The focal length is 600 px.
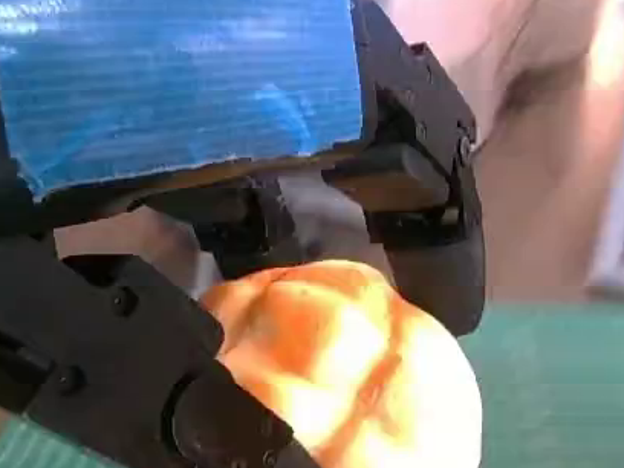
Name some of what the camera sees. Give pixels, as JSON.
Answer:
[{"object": "round roll", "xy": [361, 412]}]

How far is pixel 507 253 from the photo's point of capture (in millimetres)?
1505

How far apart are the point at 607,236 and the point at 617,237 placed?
18 millimetres

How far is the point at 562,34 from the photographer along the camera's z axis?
1.829m

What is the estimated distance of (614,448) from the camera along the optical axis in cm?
27.0

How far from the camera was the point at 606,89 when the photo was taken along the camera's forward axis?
188.5 centimetres

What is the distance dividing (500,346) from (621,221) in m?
0.967

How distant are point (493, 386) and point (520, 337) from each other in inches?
1.79

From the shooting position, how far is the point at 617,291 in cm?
123.2

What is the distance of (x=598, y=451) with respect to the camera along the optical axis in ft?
0.887

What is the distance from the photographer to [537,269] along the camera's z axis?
4.672 feet

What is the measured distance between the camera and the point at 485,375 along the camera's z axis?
318 millimetres

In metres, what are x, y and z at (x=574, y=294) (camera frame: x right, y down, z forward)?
(0.595, 0.137, 1.317)

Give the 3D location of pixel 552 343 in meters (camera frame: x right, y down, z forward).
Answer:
(0.139, 0.063, 0.336)
